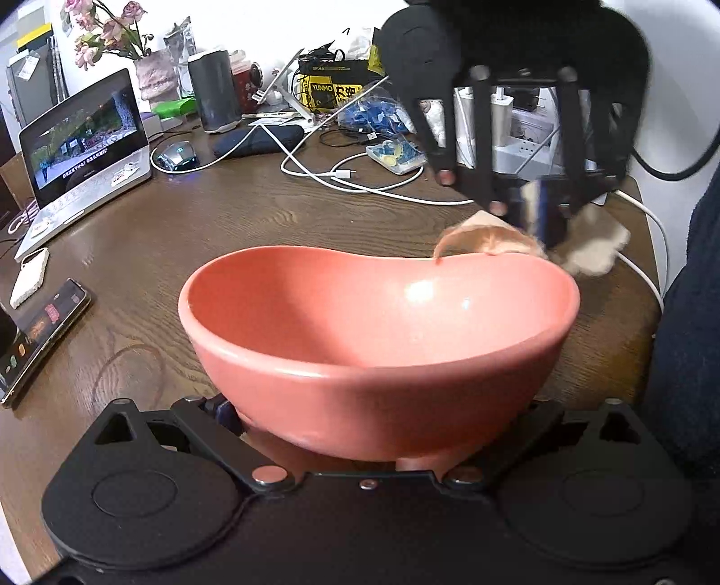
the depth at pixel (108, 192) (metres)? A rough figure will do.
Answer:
0.42 metres.
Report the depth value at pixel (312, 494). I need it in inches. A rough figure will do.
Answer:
2 inches.
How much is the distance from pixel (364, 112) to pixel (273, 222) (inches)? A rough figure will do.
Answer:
10 inches.
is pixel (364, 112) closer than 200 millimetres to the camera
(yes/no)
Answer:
No.
